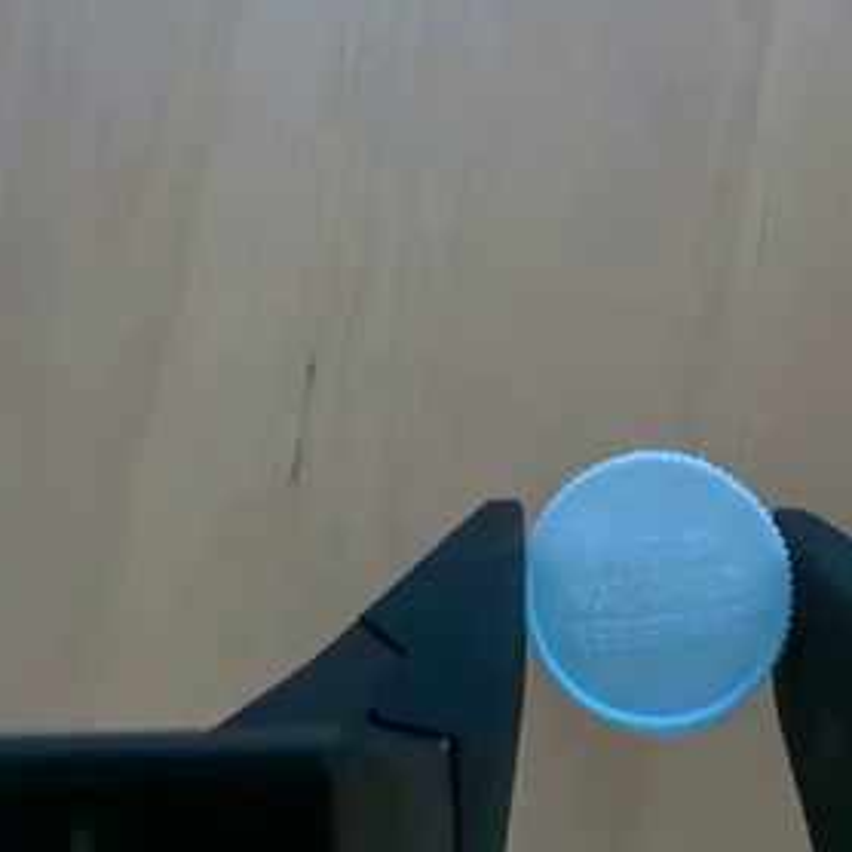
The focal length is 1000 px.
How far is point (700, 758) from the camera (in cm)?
15.8
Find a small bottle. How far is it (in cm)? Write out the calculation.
Position in the image: (654, 589)
Edges: (658, 452), (658, 730)
Size in pixels = 730 - 452 = 278 px
Physical size ≈ 2.6 cm
Depth = focal length × physical size / size in pixels = 1000 × 2.6 / 278 = 9.4 cm
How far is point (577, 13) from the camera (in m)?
0.174
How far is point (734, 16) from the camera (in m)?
0.172
